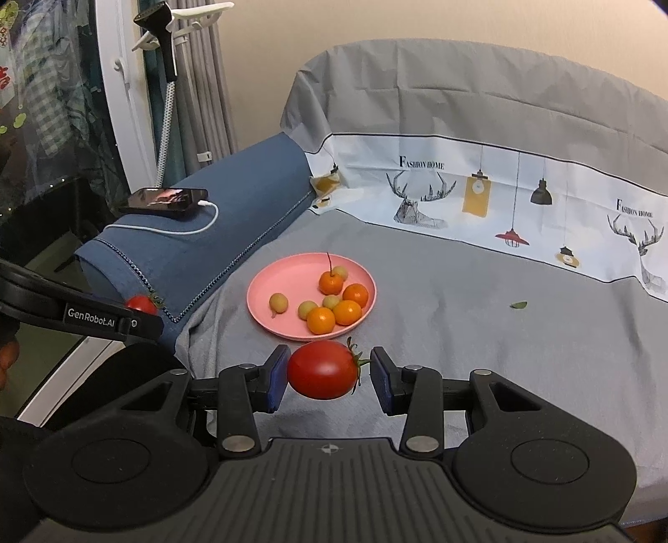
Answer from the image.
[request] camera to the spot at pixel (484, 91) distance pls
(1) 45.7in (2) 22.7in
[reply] 2
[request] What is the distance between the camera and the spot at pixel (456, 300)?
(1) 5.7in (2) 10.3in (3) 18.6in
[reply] 3
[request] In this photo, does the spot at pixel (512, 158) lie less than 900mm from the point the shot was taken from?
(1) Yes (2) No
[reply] 1
